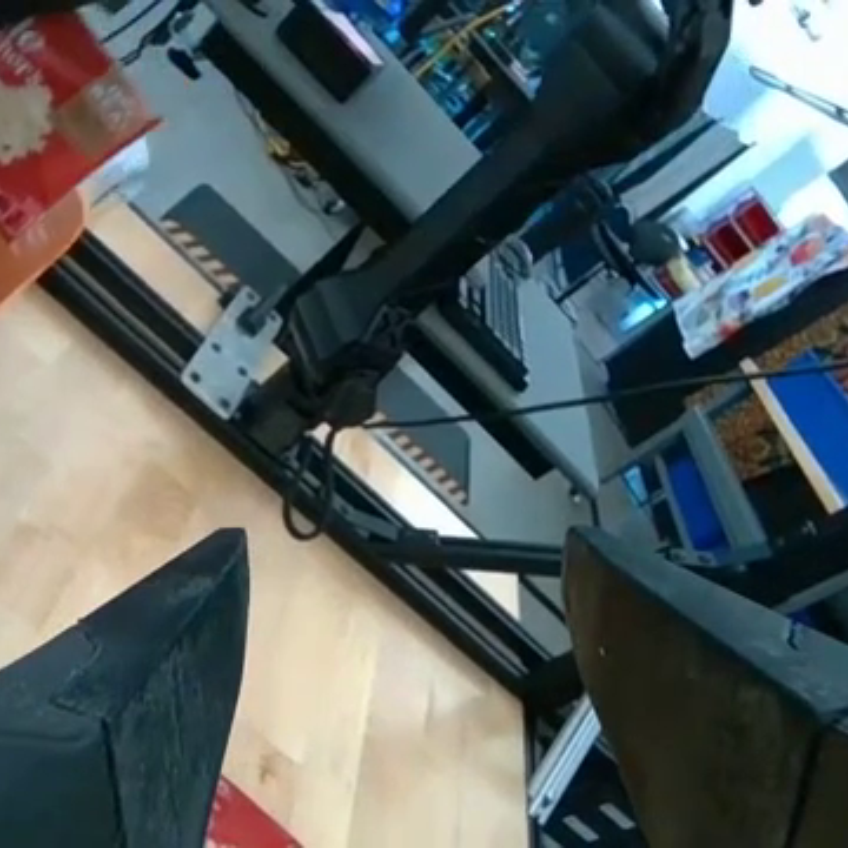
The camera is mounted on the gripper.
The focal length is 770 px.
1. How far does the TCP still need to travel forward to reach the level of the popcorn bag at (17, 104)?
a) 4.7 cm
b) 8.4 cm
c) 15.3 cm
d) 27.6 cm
d
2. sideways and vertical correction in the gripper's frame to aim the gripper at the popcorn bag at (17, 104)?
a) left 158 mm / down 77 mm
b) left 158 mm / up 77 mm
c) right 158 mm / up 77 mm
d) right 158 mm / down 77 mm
b
